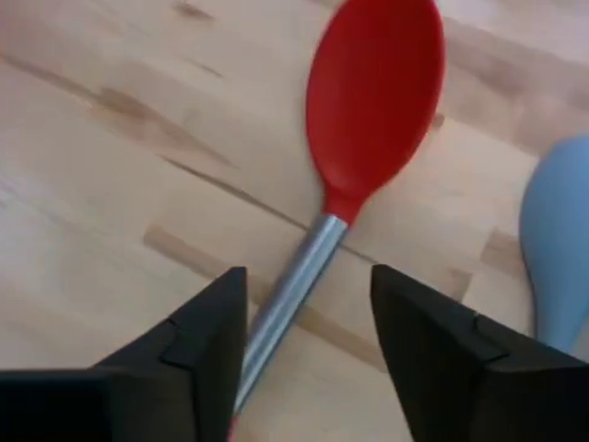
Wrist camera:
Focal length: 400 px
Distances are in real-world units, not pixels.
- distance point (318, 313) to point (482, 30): 7.0 inches
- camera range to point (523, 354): 2.5 inches
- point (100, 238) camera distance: 8.0 inches
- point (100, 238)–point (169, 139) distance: 2.5 inches
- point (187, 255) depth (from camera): 7.9 inches
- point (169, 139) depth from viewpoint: 8.3 inches
